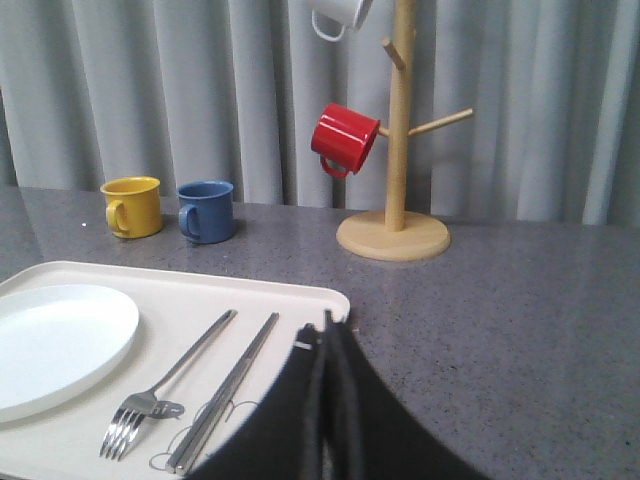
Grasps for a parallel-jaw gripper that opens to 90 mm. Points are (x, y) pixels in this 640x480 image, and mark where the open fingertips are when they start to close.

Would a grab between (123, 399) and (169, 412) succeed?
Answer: Yes

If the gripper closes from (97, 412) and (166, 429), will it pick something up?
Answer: Yes

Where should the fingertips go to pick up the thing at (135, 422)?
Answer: [[107, 398], [180, 420]]

